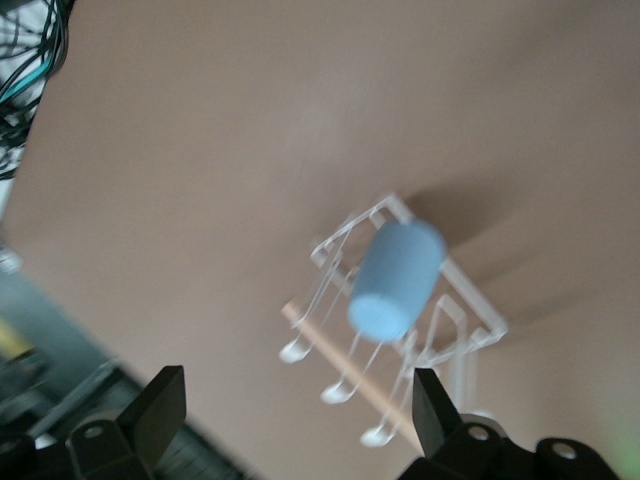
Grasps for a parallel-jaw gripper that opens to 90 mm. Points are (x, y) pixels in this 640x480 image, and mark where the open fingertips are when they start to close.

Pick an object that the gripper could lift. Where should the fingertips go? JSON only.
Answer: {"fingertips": [[443, 368], [472, 373]]}

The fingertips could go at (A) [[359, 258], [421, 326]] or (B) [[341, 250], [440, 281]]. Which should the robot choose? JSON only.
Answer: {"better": "A", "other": "slips"}

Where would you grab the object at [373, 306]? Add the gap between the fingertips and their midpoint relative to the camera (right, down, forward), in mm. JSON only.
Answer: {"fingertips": [[342, 275], [437, 306]], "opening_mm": 86, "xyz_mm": [58, 41, 341]}

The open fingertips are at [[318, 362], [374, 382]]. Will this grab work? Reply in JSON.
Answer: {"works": true}

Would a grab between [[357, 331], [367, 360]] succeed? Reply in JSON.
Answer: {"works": false, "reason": "misses"}

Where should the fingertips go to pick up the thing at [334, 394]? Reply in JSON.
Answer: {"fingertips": [[319, 369], [372, 374]]}

